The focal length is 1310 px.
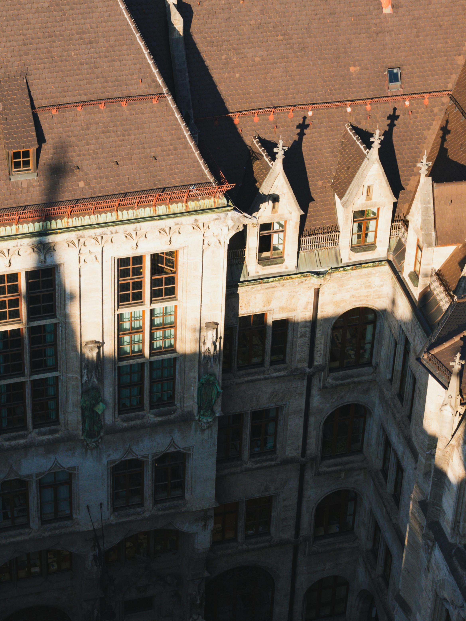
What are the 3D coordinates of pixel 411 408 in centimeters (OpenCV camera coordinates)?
(777, 426, 5695)

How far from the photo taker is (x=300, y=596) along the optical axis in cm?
6629

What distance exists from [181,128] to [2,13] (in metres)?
8.06

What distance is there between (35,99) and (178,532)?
2274 cm

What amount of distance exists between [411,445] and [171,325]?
11.7 meters

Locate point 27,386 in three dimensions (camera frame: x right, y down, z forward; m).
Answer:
(-8.37, 3.11, 53.44)

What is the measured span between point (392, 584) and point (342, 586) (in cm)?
742

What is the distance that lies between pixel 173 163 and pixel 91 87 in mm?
4295

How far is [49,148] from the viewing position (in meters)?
49.6

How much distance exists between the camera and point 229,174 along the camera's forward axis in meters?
56.0

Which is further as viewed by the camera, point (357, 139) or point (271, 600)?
point (271, 600)

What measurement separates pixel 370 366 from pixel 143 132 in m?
17.0

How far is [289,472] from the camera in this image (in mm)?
62058

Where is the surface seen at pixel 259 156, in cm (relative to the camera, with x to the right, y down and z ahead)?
(114, -659, 5580)

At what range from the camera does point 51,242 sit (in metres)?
49.9

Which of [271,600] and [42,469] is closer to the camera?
[42,469]

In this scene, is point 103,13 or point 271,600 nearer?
point 103,13

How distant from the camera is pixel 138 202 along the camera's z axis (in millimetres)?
49926

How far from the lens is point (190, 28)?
56.7 metres

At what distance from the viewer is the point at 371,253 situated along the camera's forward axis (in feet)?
189

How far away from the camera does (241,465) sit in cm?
6106
